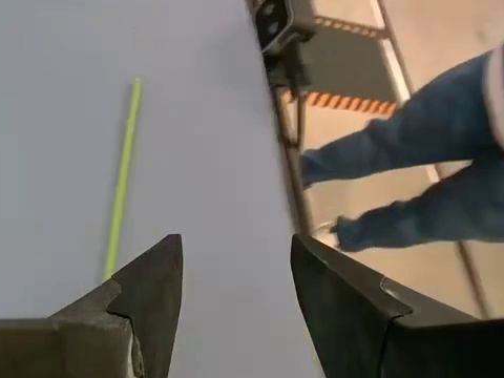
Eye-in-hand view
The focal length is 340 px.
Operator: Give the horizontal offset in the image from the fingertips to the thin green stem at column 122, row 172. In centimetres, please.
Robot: Approximately 6.5 centimetres to the left.
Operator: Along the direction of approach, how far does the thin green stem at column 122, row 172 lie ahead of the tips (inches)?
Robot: 4.6 inches.
